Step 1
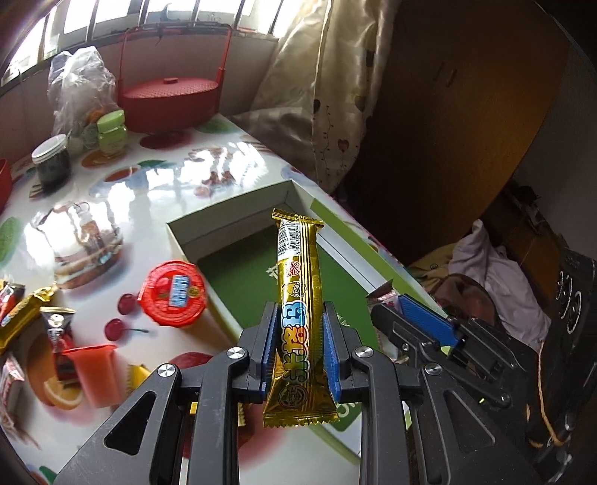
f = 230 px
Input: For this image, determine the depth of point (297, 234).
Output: 13.8cm
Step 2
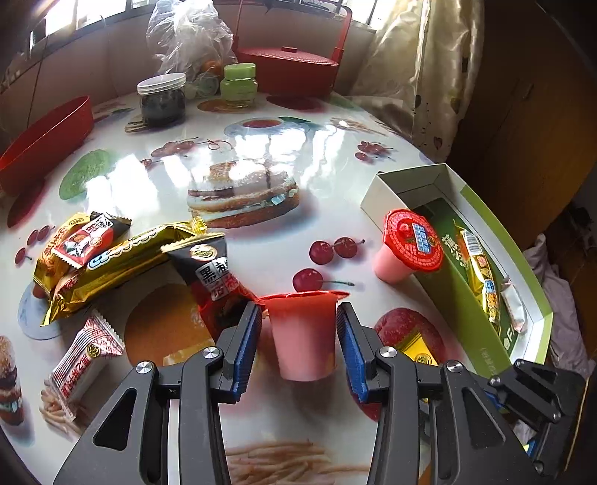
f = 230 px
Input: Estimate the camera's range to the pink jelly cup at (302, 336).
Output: 9.8cm
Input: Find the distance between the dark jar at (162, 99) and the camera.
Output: 21.3cm
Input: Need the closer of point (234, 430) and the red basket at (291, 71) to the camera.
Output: point (234, 430)
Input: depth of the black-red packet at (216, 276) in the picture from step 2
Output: 10.9cm
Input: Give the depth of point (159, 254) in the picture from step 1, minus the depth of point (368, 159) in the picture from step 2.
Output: -6.6cm
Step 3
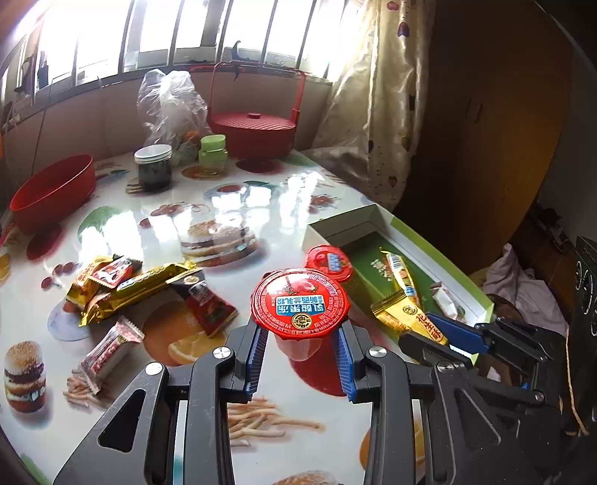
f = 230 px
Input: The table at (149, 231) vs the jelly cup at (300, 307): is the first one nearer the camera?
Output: no
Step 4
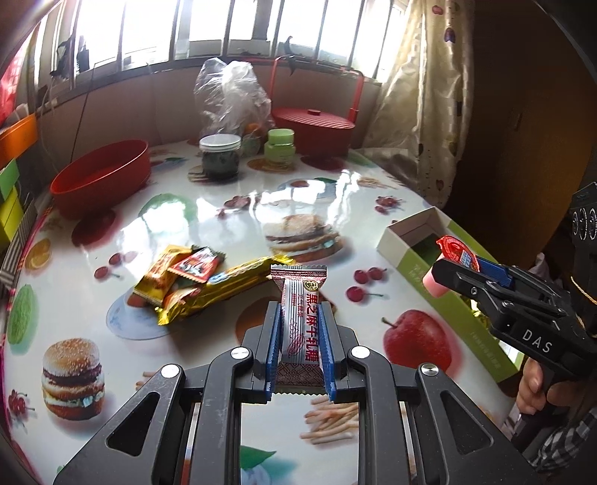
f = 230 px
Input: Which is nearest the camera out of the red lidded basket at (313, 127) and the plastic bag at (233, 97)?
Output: the plastic bag
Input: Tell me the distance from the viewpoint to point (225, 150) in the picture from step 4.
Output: 33.1cm
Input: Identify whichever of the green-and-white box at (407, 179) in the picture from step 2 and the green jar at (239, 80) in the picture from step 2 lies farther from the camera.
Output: the green jar
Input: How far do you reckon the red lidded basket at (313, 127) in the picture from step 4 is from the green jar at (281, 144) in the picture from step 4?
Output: 10.2cm
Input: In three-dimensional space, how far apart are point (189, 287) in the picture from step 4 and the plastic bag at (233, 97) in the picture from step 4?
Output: 37.6cm
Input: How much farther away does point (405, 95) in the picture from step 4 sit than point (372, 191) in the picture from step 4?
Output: 23.5cm
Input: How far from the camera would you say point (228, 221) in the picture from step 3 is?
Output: 30.0cm
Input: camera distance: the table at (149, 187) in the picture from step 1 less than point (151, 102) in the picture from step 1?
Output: yes
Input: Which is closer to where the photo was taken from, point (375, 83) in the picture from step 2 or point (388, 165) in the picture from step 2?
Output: point (388, 165) in the picture from step 2
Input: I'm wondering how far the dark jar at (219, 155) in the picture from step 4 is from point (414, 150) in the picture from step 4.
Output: 64.4cm
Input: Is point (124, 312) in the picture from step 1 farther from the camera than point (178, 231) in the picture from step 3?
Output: no
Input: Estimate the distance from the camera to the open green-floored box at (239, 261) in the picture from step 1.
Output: 20.7cm
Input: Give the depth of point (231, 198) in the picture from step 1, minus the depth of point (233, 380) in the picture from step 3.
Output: 13.8cm
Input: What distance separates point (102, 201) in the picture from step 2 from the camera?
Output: 14.9cm
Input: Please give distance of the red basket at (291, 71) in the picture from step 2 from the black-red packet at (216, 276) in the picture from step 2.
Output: 38.0cm
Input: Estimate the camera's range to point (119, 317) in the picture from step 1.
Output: 14.0cm
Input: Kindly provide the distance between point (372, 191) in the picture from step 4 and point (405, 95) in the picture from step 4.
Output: 58.3cm
